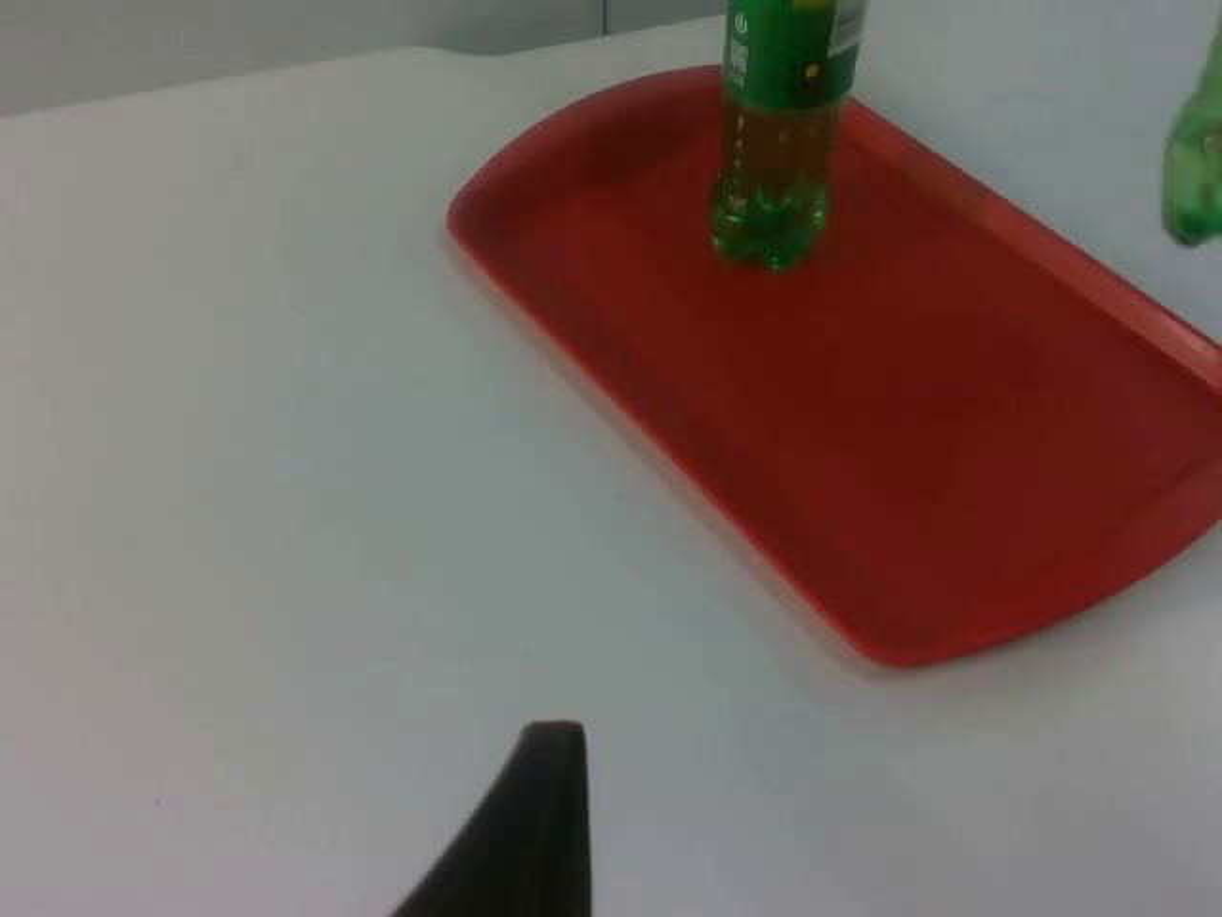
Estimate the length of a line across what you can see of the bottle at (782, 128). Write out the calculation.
Physical size ≈ 5.2 cm
Opposite edges: (725, 121), (834, 136)
Apparent size = √((834 − 725)² + (136 − 121)²) = 110 px
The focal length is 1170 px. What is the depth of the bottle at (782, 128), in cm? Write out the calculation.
Depth = focal length × physical size ÷ apparent size = 1170 × 5.2 ÷ 110 = 55.3 cm
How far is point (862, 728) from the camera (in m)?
0.437
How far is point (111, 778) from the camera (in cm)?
41.6
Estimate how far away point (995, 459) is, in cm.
52.6
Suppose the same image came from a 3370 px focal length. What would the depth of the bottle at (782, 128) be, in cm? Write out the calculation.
Depth = focal length × physical size ÷ apparent size = 3370 × 5.2 ÷ 110 = 159.3 cm
